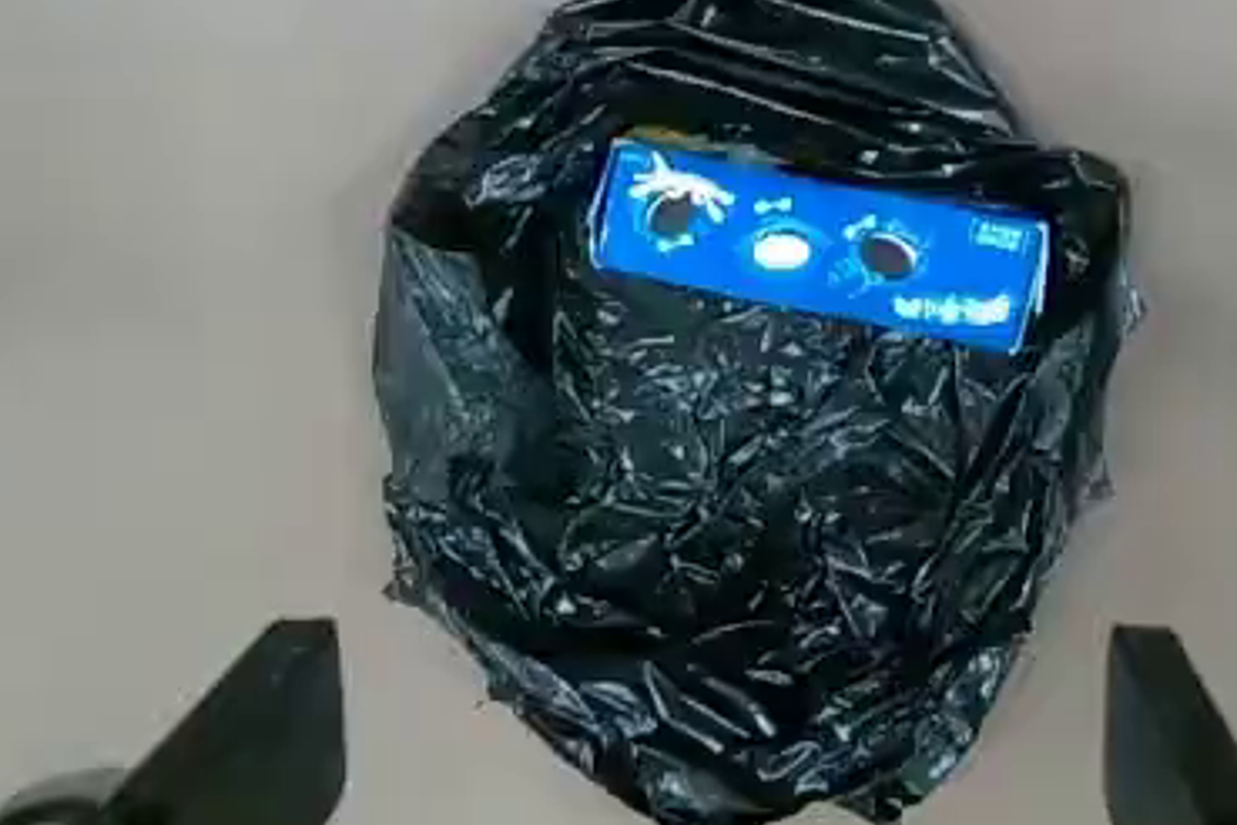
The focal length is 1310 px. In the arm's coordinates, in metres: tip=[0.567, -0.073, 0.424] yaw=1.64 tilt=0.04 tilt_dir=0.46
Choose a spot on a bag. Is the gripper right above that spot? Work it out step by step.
Bag: pixel (729, 508)
Spot straight below the gripper: (781, 205)
Gap right in the image ≈ -0.026 m
Gap up in the image ≈ -0.149 m
Image right, in the arm's axes = (cos(yaw), sin(yaw)) = (cos(1.64), sin(1.64)) = (-0.069, 0.998)
Image up, in the arm's axes = (-sin(yaw), cos(yaw)) = (-0.998, -0.069)
Move = gap right · image right + gap up · image up = -0.026 · (-0.069, 0.998) + (-0.149) · (-0.998, -0.069) = (0.150, -0.016) m
New position = tip + move = (0.567, -0.073) + (0.150, -0.016) = (0.717, -0.089) m
Distance to move = √(0.150² + (-0.016)²) = 0.151 m
Lined up (within 0.02 m)? 0.151 ≥ 0.02, so no
